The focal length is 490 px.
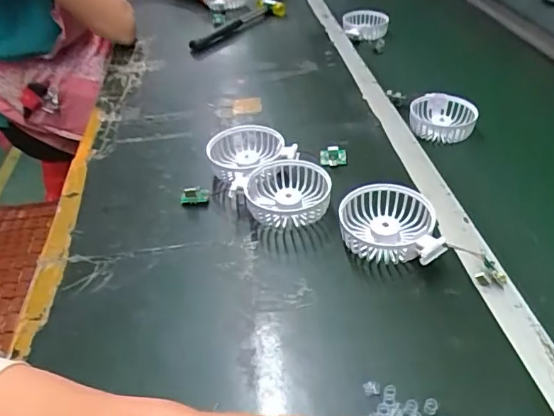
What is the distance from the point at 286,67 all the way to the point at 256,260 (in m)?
0.432

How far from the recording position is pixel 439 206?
0.534 metres

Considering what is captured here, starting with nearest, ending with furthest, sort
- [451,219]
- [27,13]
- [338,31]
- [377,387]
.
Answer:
[377,387]
[451,219]
[27,13]
[338,31]

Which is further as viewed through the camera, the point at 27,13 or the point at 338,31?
the point at 338,31

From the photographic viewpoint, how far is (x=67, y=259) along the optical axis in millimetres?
487

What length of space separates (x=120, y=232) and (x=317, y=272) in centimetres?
21.1

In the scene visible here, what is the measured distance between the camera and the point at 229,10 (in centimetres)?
105.9

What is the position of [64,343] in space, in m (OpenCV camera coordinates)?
(-0.180, 0.115, 0.419)

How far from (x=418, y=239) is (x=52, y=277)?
13.56 inches

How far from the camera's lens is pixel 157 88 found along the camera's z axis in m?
0.786

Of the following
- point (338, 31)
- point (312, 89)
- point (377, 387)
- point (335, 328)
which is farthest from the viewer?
point (338, 31)

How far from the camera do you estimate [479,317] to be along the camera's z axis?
1.320ft

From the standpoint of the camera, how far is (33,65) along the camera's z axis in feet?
3.191

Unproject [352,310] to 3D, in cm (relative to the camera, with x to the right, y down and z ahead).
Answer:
(6.4, 8.7, 41.0)

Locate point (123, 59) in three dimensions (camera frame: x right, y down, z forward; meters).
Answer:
(-0.280, -0.272, 0.900)

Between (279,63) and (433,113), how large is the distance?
0.885 ft

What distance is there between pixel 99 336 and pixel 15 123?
28.75 inches

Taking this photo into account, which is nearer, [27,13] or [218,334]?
[218,334]

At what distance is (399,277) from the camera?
442 millimetres

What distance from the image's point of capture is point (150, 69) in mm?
887

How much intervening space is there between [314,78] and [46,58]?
55.2 centimetres

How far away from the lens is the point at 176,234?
502mm

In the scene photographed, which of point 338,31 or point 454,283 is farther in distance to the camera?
point 338,31
